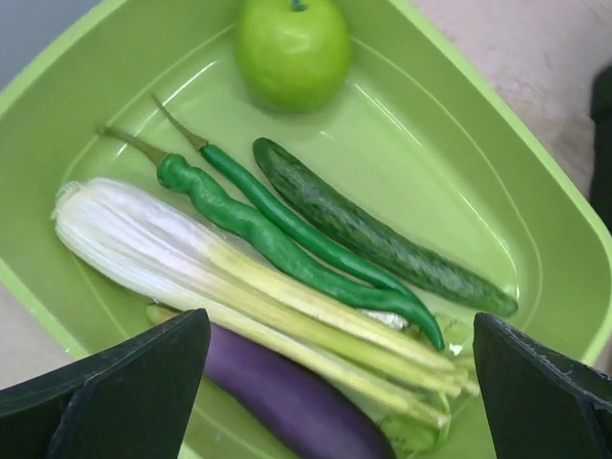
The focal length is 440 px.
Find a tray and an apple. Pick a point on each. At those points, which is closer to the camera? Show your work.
Tray: pixel (17, 134), depth: about 24.6 cm
Apple: pixel (293, 39), depth: about 27.3 cm
Depths: 24.6 < 27.3
Closer to the camera: tray
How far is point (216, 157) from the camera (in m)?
0.314
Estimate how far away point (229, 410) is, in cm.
29.1
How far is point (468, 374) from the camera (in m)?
0.323
